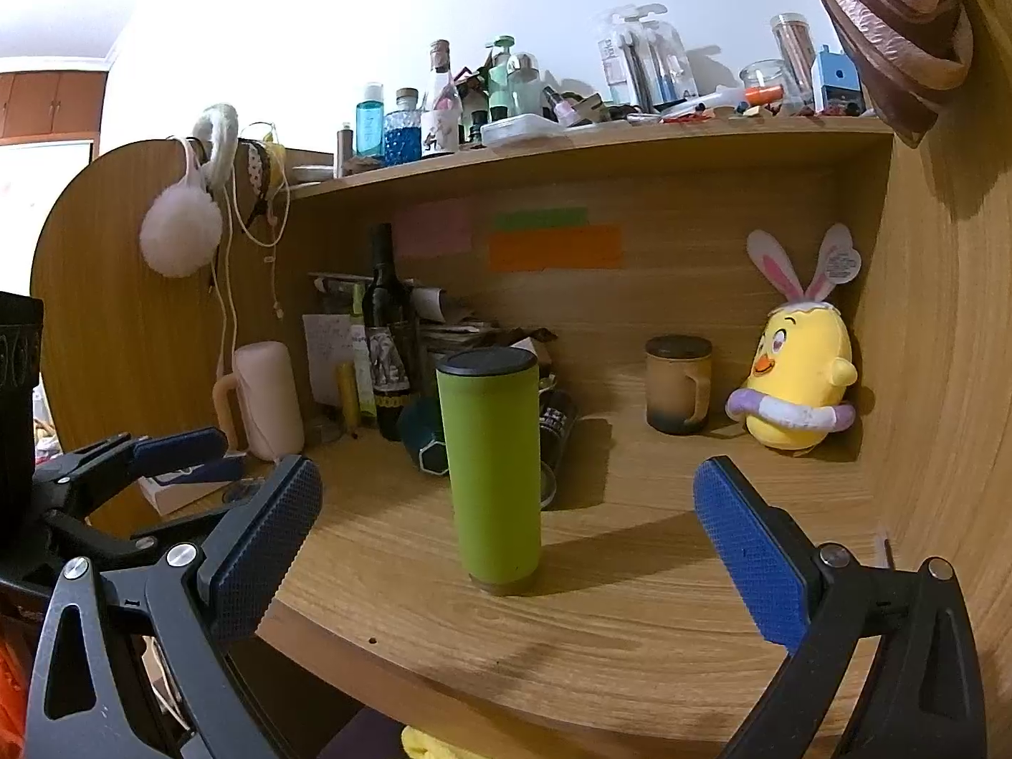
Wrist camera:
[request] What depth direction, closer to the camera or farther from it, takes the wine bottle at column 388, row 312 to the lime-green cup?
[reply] Closer
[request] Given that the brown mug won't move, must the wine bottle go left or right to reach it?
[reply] Right
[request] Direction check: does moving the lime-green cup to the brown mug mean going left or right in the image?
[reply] Right
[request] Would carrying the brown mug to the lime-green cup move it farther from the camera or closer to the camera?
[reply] Closer
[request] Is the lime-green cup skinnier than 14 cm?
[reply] Yes
